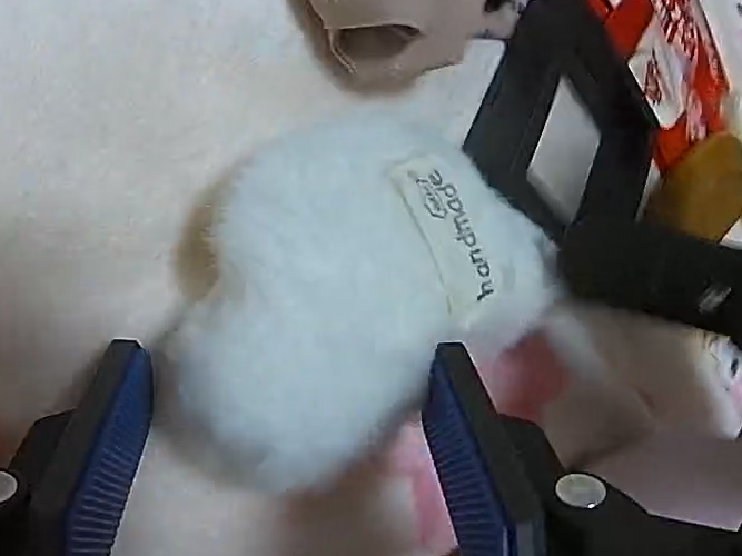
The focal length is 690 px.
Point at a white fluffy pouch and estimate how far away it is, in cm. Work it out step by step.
Location: (363, 245)
Opposite edges: (238, 170), (418, 408)
Span in the image = sqrt((418 - 238)^2 + (408 - 170)^2) = 298 px
True span ≈ 5.4 cm
Depth = focal length * true span / span in the image = 690 * 5.4 / 298 = 12.5 cm
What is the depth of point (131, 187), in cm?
11.9
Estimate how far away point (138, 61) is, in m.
0.12
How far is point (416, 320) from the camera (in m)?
0.12
